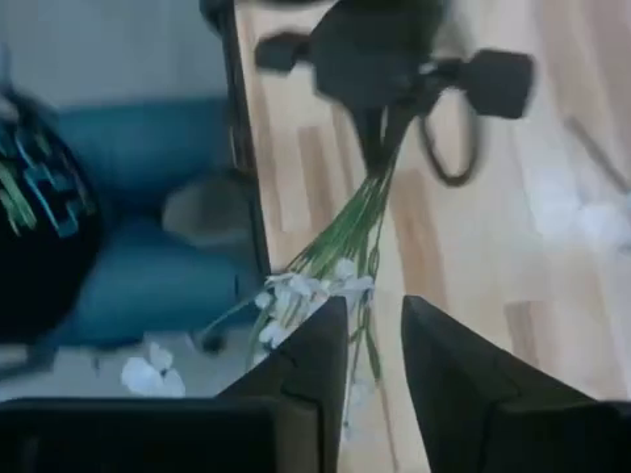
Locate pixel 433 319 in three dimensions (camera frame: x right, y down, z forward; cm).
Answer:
(2.5, 1.8, 8.9)

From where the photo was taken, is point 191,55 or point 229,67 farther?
point 191,55

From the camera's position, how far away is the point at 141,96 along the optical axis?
5.311 feet

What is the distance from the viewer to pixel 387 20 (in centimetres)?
21.7

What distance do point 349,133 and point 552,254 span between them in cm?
23.9

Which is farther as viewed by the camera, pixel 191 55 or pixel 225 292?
pixel 191 55

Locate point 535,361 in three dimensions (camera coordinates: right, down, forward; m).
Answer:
(0.206, 0.117, 0.387)

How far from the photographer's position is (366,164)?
12.92 inches

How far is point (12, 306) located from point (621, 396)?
2.689ft

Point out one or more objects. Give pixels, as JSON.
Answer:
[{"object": "spray", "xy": [312, 284]}]

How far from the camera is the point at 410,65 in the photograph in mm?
211

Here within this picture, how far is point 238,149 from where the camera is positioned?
1.492ft

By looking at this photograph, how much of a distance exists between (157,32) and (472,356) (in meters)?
1.85

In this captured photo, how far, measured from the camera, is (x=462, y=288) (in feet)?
1.36

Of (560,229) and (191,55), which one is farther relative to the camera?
(191,55)

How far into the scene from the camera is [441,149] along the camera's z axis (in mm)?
435

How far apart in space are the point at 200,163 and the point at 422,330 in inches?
32.86

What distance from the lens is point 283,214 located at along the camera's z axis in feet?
1.56
